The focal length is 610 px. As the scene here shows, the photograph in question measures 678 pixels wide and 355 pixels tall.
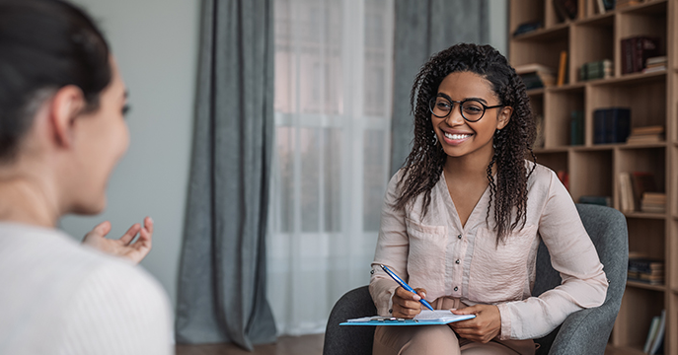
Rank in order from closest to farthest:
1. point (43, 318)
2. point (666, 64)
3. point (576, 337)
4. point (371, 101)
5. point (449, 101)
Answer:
1. point (43, 318)
2. point (576, 337)
3. point (449, 101)
4. point (666, 64)
5. point (371, 101)

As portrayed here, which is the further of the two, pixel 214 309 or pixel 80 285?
pixel 214 309

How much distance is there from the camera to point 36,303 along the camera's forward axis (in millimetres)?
491

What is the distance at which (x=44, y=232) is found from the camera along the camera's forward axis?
541mm

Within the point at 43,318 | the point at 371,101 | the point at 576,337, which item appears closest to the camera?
the point at 43,318

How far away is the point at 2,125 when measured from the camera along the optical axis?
55 centimetres

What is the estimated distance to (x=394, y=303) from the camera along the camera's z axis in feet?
4.61

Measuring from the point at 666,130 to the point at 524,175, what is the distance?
2.08 meters

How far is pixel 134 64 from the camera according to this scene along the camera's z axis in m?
3.28

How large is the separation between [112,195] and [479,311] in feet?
7.98

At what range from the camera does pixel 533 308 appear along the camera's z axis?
4.57 ft

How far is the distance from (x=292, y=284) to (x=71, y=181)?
9.72ft

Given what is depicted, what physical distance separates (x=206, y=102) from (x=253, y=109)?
25 cm

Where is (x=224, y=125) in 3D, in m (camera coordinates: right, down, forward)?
(-0.63, -0.28, 3.34)

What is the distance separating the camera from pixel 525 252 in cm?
151

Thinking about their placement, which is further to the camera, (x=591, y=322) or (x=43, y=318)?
(x=591, y=322)

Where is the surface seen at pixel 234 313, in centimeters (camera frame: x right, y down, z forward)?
(-58, 75, 334)

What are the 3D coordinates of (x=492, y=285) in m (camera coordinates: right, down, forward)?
(0.37, 0.26, 1.49)

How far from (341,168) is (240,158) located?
2.09 feet

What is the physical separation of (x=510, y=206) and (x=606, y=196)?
256 centimetres

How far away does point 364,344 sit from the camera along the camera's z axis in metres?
1.56

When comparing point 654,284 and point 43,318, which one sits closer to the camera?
point 43,318

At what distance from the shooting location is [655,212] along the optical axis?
129 inches
